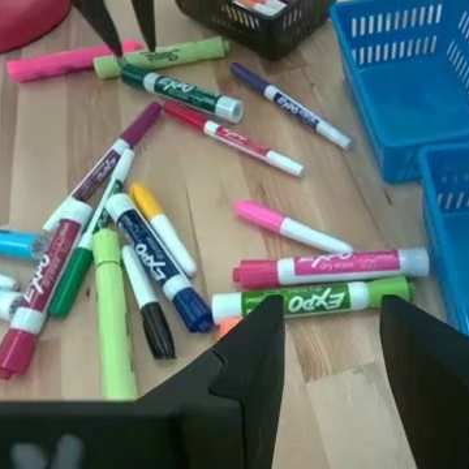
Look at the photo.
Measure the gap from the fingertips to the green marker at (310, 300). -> 14.2 centimetres.
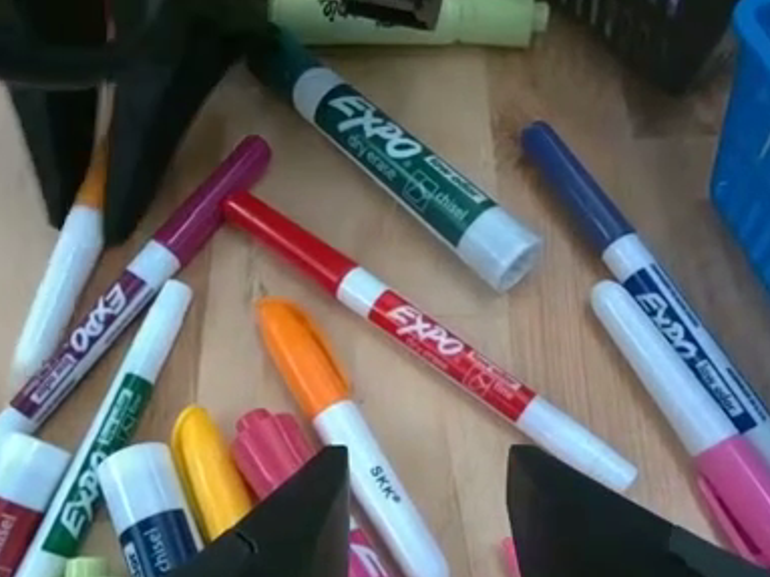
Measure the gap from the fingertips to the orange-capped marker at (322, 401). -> 6.3 centimetres.
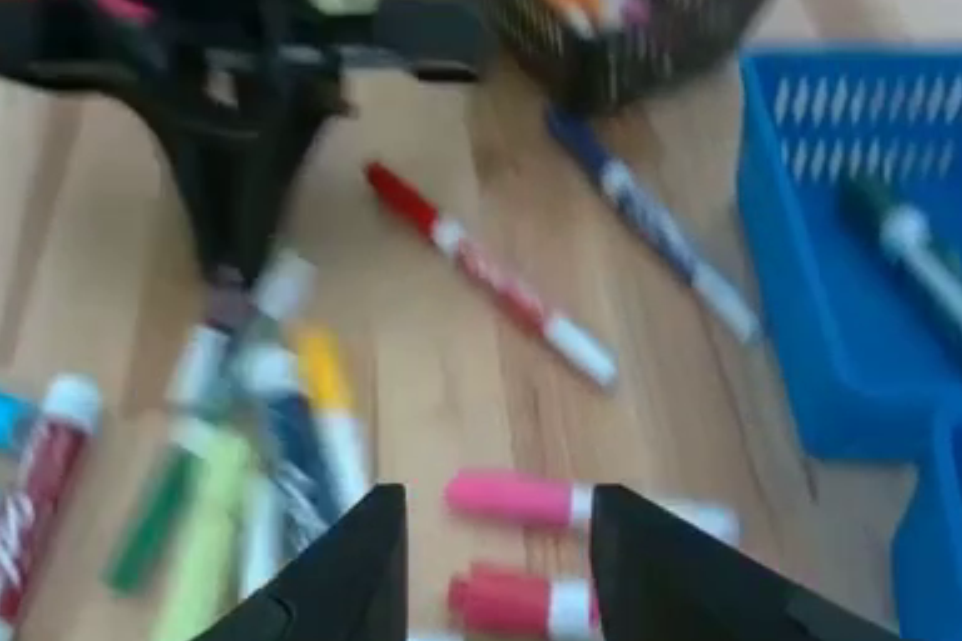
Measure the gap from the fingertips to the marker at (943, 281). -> 25.0 centimetres.
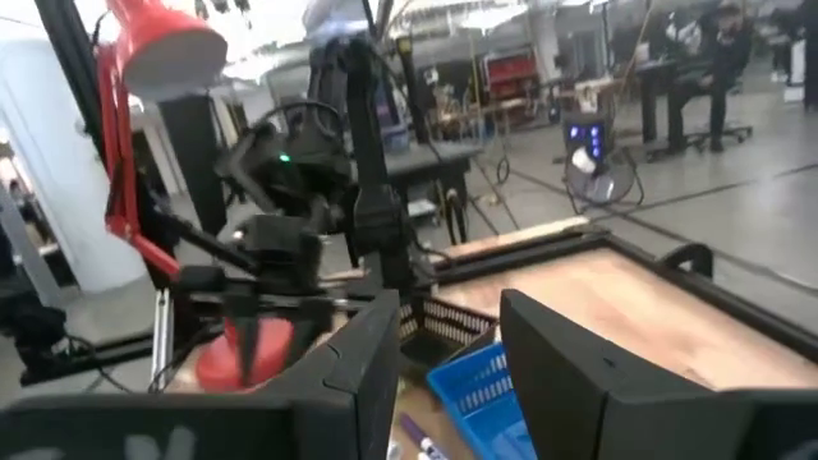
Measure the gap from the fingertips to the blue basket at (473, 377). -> 33.3 centimetres.
